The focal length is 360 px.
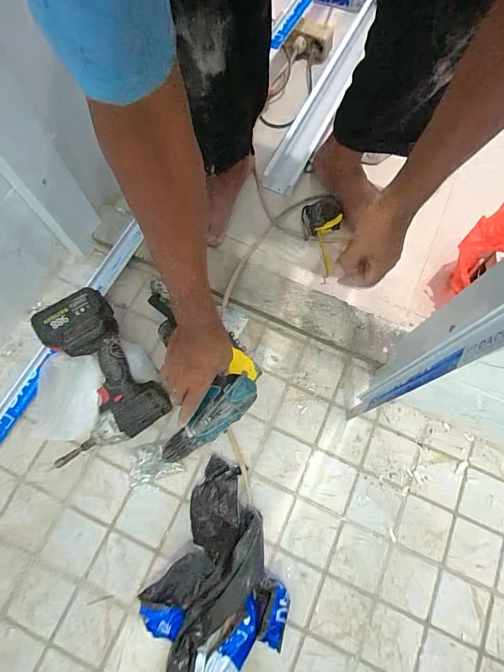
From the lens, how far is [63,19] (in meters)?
0.25

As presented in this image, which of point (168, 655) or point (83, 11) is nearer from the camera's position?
point (83, 11)

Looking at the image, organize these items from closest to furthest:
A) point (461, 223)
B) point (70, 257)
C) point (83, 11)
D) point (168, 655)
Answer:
point (83, 11) < point (168, 655) < point (70, 257) < point (461, 223)

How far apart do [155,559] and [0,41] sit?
2.409 feet

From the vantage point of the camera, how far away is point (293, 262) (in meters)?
0.76

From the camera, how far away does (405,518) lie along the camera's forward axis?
23.01 inches

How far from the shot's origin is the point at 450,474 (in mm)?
611

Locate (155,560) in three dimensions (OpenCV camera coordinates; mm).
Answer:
(-151, 350, 556)

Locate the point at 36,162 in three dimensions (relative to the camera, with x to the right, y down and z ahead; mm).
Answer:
(-319, -257, 529)

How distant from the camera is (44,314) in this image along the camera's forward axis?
0.57 meters

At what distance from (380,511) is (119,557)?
42.2cm

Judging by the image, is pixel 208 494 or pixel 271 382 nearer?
pixel 208 494

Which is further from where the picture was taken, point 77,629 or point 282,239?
point 282,239

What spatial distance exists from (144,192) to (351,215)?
1.666 feet

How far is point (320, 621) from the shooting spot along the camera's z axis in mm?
538

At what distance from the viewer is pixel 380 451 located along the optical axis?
618 millimetres

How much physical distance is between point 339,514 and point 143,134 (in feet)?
1.96

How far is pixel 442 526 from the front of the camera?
0.58 metres

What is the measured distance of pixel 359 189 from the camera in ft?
2.45

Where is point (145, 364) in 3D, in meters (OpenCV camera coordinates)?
(-0.192, 0.051, 0.644)

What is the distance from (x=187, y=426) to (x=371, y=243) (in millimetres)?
376

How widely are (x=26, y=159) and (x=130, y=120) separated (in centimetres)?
27.8

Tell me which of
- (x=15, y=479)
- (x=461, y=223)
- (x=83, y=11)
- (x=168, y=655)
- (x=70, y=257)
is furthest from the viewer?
(x=461, y=223)
